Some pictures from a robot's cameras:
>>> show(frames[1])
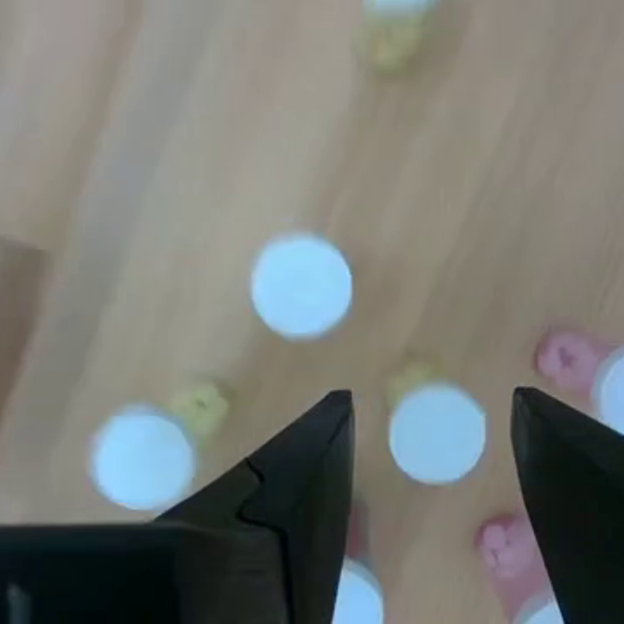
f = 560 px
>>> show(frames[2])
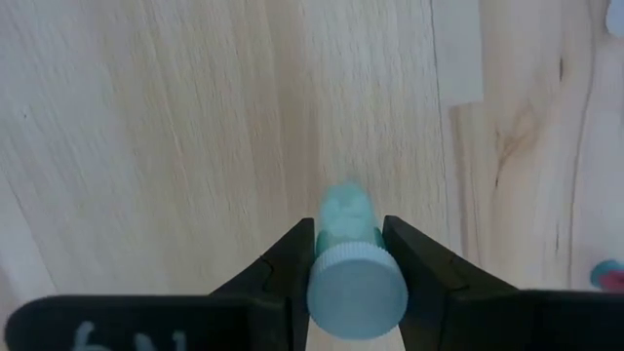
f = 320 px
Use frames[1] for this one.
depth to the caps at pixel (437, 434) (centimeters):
15
